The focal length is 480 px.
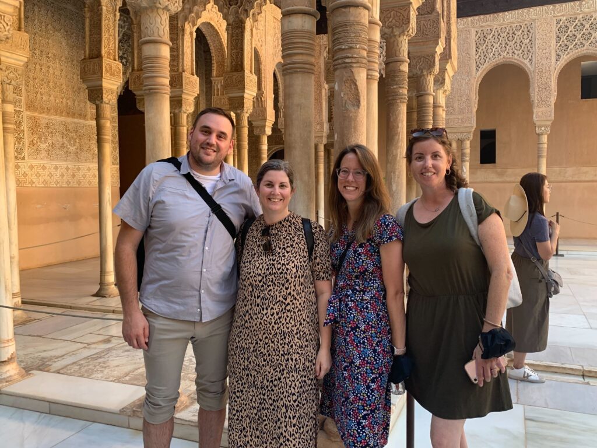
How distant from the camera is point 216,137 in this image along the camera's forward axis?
1.87m

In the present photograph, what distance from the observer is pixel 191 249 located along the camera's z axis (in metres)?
1.85

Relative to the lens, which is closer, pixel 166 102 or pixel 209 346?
pixel 209 346

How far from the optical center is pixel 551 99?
45.9 feet

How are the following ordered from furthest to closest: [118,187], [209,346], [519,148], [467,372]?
[519,148] > [118,187] > [209,346] > [467,372]

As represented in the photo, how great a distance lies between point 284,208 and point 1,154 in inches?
106

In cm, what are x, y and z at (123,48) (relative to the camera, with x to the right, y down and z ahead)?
(-398, -400, 1103)

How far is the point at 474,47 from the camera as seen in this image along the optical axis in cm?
1471

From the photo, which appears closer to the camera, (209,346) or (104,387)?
(209,346)

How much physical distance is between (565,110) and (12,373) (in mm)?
17357

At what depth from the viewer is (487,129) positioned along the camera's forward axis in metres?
17.1

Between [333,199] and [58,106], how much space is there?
9687 millimetres

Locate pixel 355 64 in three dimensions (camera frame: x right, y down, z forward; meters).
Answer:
(0.38, -1.05, 3.20)

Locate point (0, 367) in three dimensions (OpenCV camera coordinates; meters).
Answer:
(-2.11, 1.02, 3.44)

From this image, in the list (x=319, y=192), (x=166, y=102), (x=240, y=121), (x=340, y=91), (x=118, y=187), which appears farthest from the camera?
(x=319, y=192)

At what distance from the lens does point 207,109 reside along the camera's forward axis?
187cm

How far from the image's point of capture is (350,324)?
5.69 ft

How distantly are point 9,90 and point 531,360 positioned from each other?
6171 mm

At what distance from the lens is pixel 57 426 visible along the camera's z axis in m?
2.95

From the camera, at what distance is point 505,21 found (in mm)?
14328

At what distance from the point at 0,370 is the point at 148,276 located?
2307mm

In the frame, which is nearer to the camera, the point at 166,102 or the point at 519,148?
the point at 166,102

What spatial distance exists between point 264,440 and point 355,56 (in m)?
2.41
